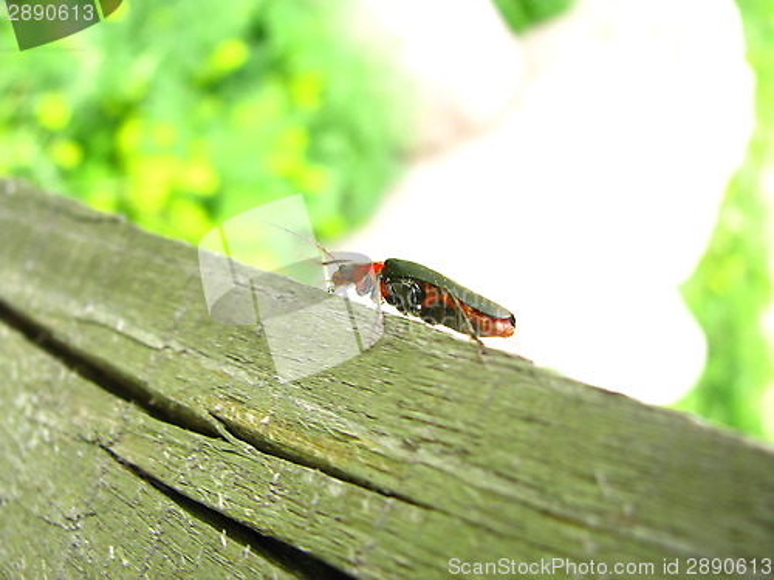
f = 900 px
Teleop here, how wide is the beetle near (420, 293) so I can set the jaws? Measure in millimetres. 4 millimetres
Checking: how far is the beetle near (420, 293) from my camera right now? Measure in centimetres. 6.4 centimetres.
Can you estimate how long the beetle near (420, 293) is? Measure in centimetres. 1.9 centimetres end to end.
